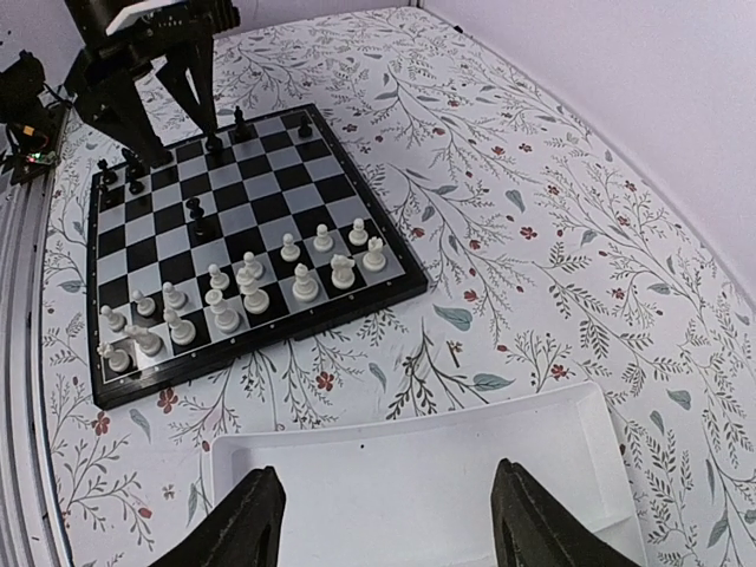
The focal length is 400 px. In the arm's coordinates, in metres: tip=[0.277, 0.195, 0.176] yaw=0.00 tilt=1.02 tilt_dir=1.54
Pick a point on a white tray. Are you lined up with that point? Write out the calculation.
White tray: pixel (392, 493)
Spot straight below the gripper: (370, 504)
Offset right in the picture: about 0.015 m
Offset up in the picture: about 0.008 m
Picture right, in the arm's axes = (cos(yaw), sin(yaw)) = (cos(0.00), sin(0.00)) = (1.000, 0.000)
Picture up, in the arm's axes = (-sin(yaw), cos(yaw)) = (0.000, 1.000)
Move = offset right * picture right + offset up * picture up = 0.015 * (1.000, 0.000) + 0.008 * (0.000, 1.000) = (0.015, 0.008) m
New position = tip + move = (0.277, 0.195) + (0.015, 0.008) = (0.292, 0.203) m
Distance to move = sqrt(0.015^2 + 0.008^2) = 0.017 m
Lined up (within 0.02 m)? 0.017 < 0.02, so yes
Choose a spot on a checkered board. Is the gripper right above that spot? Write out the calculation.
Checkered board: pixel (277, 183)
Spot straight below the gripper: (370, 504)
Offset right in the picture: about -0.088 m
Offset up in the picture: about 0.273 m
Picture right, in the arm's axes = (cos(yaw), sin(yaw)) = (cos(0.00), sin(0.00)) = (1.000, 0.000)
Picture up, in the arm's axes = (-sin(yaw), cos(yaw)) = (0.000, 1.000)
Move = offset right * picture right + offset up * picture up = -0.088 * (1.000, 0.000) + 0.273 * (0.000, 1.000) = (-0.088, 0.273) m
New position = tip + move = (0.277, 0.195) + (-0.088, 0.273) = (0.189, 0.468) m
Distance to move = sqrt((-0.088)^2 + 0.273^2) = 0.287 m
Lined up (within 0.02 m)? 0.287 >= 0.02, so no
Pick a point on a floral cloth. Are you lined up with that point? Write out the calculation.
Floral cloth: pixel (568, 278)
Spot straight below the gripper: (370, 504)
Offset right in the picture: about 0.184 m
Offset up in the picture: about 0.182 m
Picture right, in the arm's axes = (cos(yaw), sin(yaw)) = (cos(0.00), sin(0.00)) = (1.000, 0.000)
Picture up, in the arm's axes = (-sin(yaw), cos(yaw)) = (0.000, 1.000)
Move = offset right * picture right + offset up * picture up = 0.184 * (1.000, 0.000) + 0.182 * (0.000, 1.000) = (0.184, 0.182) m
New position = tip + move = (0.277, 0.195) + (0.184, 0.182) = (0.461, 0.377) m
Distance to move = sqrt(0.184^2 + 0.182^2) = 0.259 m
Lined up (within 0.02 m)? 0.259 >= 0.02, so no
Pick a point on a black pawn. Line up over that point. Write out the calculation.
Black pawn: pixel (305, 130)
Spot straight below the gripper: (370, 504)
Offset right in the picture: about -0.070 m
Offset up in the picture: about 0.355 m
Picture right, in the arm's axes = (cos(yaw), sin(yaw)) = (cos(0.00), sin(0.00)) = (1.000, 0.000)
Picture up, in the arm's axes = (-sin(yaw), cos(yaw)) = (0.000, 1.000)
Move = offset right * picture right + offset up * picture up = -0.070 * (1.000, 0.000) + 0.355 * (0.000, 1.000) = (-0.070, 0.355) m
New position = tip + move = (0.277, 0.195) + (-0.070, 0.355) = (0.207, 0.550) m
Distance to move = sqrt((-0.070)^2 + 0.355^2) = 0.362 m
Lined up before the move (within 0.02 m)? 0.362 >= 0.02, so no
